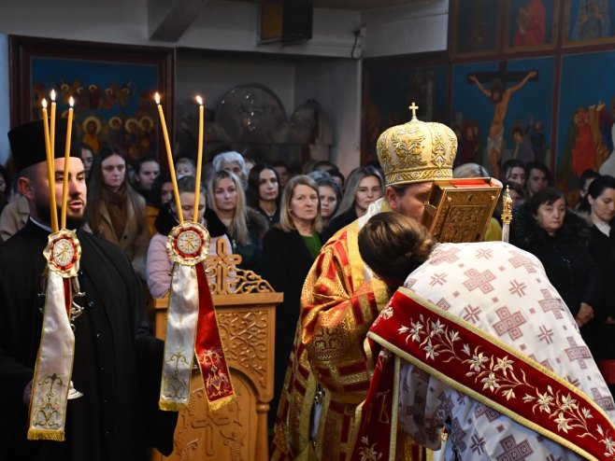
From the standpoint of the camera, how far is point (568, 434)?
2.39 m

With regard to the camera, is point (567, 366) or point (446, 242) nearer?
point (567, 366)

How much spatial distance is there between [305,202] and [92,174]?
5.08 feet

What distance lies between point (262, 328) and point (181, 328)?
5.06ft

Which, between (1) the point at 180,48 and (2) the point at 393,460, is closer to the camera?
(2) the point at 393,460

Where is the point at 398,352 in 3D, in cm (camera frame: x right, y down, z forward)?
(23, 31, 253)

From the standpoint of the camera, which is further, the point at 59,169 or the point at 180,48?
the point at 180,48

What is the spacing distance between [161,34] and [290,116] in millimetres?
3771

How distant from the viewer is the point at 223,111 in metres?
13.9

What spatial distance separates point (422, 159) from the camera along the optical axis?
3568 millimetres

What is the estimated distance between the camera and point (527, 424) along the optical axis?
2.40 m

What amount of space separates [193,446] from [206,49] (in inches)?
336

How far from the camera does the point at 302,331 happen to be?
133 inches

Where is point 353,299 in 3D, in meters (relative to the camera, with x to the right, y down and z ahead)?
(0.15, 0.22, 3.17)

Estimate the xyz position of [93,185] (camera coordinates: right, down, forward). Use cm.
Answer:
(-139, -30, 644)

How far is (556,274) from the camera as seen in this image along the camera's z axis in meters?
6.00

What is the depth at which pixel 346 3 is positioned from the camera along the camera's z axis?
12.3 metres

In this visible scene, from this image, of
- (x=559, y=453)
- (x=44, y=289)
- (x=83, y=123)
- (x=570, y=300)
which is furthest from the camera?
(x=83, y=123)

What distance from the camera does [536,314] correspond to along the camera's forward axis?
2469mm

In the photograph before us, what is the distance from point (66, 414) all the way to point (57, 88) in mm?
8711

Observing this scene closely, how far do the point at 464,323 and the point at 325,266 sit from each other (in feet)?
3.60

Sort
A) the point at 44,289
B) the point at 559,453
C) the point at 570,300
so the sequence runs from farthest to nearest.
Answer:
the point at 570,300, the point at 44,289, the point at 559,453

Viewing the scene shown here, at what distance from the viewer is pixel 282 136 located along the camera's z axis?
46.3 feet
